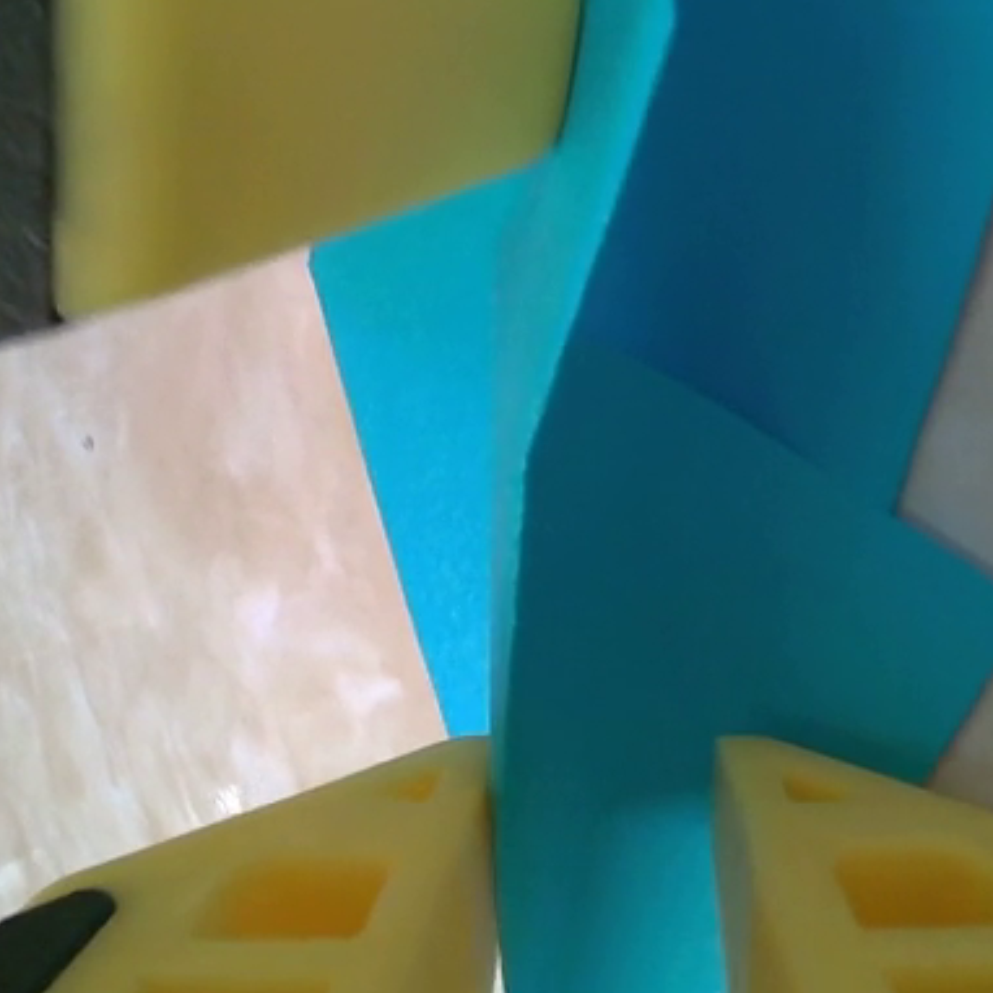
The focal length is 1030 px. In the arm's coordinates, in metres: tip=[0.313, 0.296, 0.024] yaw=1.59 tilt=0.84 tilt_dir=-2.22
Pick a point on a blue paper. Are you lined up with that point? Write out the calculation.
Blue paper: at (713, 593)
Going straight down, the gripper lands at: (616, 783)
Offset right in the image ≈ 0.007 m
Offset up in the image ≈ 0.017 m
Image right, in the arm's axes = (cos(yaw), sin(yaw)) = (cos(1.59), sin(1.59)) = (-0.019, 1.000)
Image up, in the arm's axes = (-sin(yaw), cos(yaw)) = (-1.000, -0.019)
Move = offset right * image right + offset up * image up = 0.007 * (-0.019, 1.000) + 0.017 * (-1.000, -0.019) = (-0.017, 0.007) m
Target = tip + move = (0.313, 0.296) + (-0.017, 0.007) = (0.296, 0.303) m
Length of the move = sqrt((-0.017)^2 + 0.007^2) = 0.018 m
Lined up (within 0.02 m)? 0.018 < 0.02, so yes
